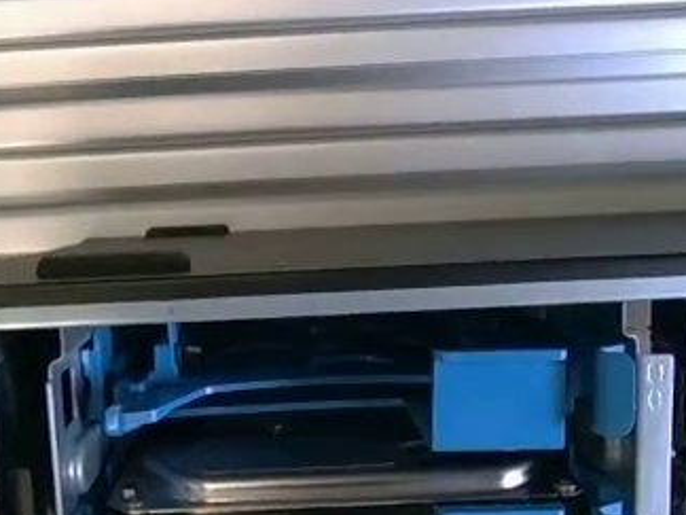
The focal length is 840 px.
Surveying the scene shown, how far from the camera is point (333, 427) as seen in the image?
7.59 inches

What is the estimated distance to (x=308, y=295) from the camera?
0.490 feet

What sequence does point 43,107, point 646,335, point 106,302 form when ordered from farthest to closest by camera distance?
point 43,107 > point 646,335 > point 106,302

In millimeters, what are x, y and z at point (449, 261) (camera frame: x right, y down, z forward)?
(19, 1, 154)

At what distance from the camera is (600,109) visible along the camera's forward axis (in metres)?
0.330

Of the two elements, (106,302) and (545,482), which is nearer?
(106,302)

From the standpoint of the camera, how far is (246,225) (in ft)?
1.054

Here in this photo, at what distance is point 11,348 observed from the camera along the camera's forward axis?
0.511 feet

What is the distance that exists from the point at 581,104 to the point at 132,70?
17.1 centimetres

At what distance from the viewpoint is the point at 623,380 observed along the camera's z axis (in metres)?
0.164

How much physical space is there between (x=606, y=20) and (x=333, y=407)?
0.208 meters

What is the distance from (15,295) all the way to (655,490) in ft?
0.429

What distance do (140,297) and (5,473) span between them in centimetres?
4.5

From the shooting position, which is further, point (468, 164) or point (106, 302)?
point (468, 164)

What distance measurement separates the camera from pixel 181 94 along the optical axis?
31.7 cm

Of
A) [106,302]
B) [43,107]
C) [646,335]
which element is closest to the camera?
[106,302]

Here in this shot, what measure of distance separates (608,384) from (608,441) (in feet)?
0.068

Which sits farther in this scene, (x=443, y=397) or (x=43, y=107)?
(x=43, y=107)

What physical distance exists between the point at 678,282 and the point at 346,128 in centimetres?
18.6

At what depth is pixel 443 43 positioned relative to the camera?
12.75 inches

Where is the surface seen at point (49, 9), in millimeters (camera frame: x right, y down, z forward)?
(-111, -94, 310)

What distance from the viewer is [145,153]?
0.318 metres

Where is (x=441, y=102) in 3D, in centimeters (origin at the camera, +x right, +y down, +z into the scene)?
(3.7, -5.8, 32.5)
